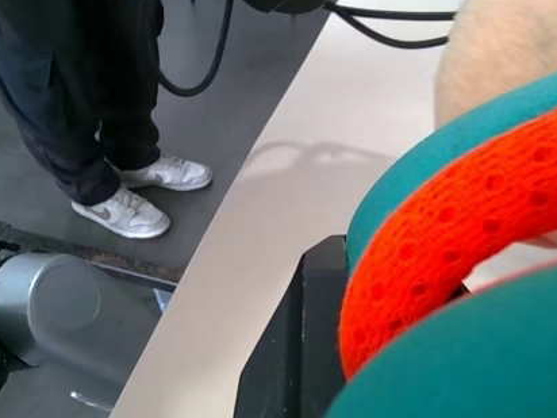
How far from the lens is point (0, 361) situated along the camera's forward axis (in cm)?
35.4

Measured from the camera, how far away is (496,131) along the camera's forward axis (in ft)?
0.178

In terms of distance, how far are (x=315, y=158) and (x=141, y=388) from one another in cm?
20.7

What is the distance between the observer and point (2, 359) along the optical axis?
35.8 centimetres

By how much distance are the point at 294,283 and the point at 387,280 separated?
0.017 meters

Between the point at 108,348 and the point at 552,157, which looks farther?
the point at 108,348

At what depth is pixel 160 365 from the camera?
34.6 centimetres

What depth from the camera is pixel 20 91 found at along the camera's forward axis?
3.006 ft

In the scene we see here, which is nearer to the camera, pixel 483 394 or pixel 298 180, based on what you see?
pixel 483 394

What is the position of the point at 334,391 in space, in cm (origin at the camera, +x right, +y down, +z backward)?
(0.7, 2.2, -6.3)

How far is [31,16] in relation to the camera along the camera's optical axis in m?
0.847

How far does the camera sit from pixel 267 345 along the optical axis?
72 mm

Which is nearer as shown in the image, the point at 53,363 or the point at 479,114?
the point at 479,114

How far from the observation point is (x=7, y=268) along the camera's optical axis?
391 mm

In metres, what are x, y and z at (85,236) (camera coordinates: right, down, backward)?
(-0.413, 0.057, -1.179)

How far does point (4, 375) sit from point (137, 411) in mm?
98

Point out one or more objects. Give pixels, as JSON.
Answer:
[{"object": "person", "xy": [75, 39]}]
